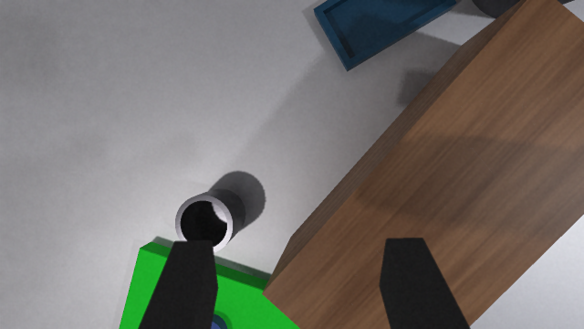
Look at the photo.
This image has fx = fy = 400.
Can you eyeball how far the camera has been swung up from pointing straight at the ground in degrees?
8°.
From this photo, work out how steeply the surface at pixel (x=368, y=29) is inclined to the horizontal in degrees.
0°.
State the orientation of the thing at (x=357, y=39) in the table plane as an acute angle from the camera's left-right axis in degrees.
30°.
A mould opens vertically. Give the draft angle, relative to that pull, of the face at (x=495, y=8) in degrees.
7°.
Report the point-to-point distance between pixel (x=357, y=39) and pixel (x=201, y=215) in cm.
14 cm.
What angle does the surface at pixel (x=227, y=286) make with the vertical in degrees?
90°.
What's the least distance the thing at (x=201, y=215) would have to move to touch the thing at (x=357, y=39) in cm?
10 cm.
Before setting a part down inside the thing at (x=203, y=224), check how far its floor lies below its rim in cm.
3 cm.
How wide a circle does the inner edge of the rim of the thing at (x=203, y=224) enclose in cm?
3 cm.
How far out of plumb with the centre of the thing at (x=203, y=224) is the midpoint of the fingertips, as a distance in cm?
7 cm.
